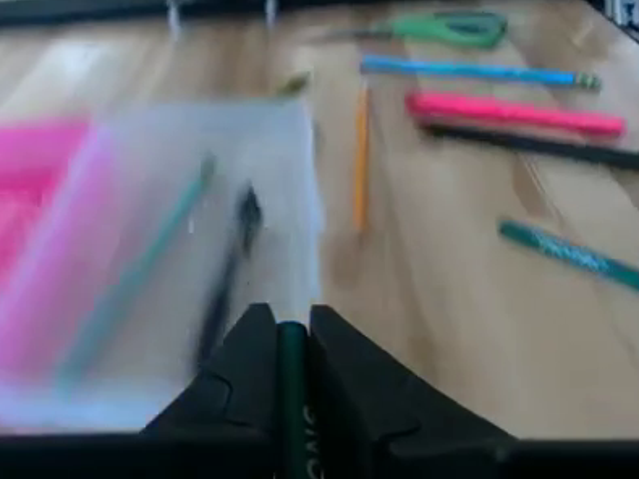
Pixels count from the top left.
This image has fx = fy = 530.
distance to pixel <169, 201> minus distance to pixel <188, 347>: 8.6 cm
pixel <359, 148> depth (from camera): 37.2 cm
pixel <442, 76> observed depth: 46.3 cm
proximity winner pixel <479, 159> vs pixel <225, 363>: Pixel <225, 363>
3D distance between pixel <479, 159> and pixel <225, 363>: 31.7 cm
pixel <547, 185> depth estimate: 33.9 cm
